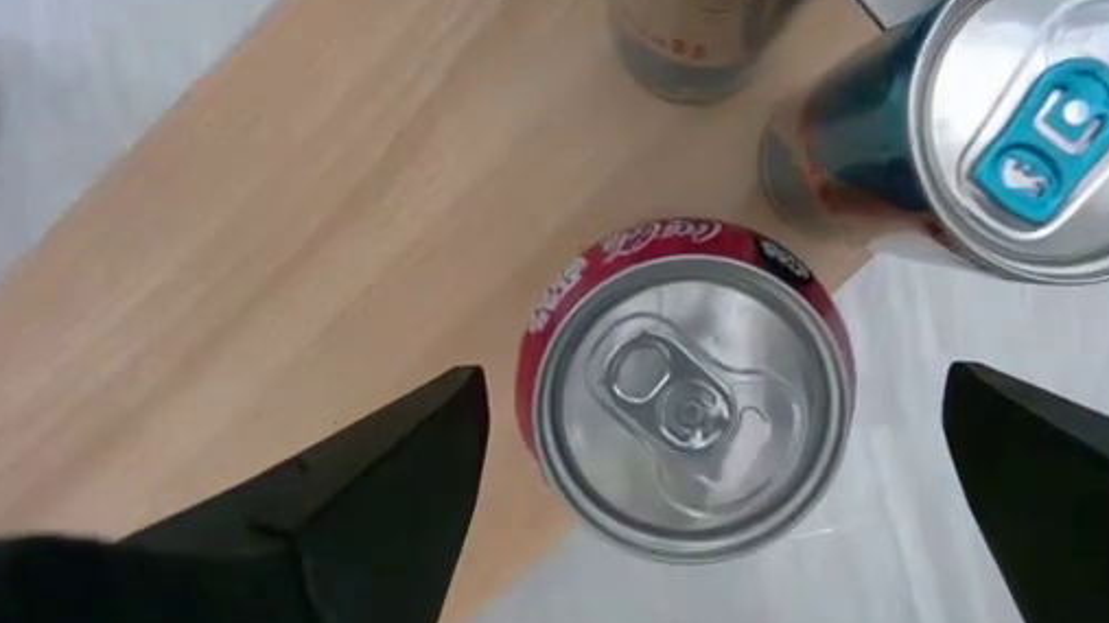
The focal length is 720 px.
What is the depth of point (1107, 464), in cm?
7.8
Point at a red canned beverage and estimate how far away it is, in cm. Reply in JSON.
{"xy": [687, 372], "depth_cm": 12.2}
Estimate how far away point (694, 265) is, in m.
0.121
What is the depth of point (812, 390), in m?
0.122
